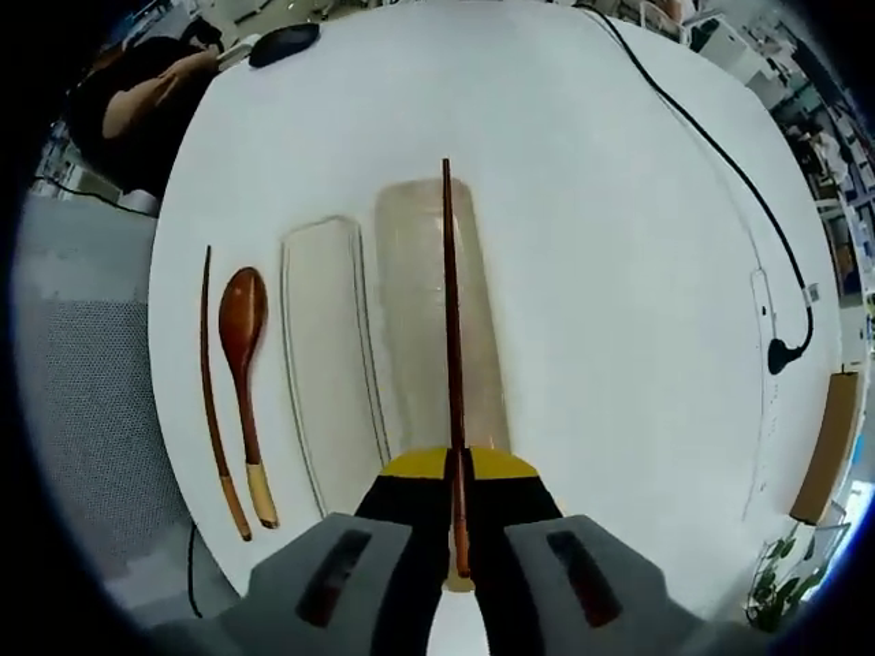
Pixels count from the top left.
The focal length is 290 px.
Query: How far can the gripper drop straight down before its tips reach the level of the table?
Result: Around 2.2 cm.
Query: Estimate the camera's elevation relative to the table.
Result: Around 15.4 cm.
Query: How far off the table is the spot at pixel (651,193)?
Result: Around 0.0 cm.
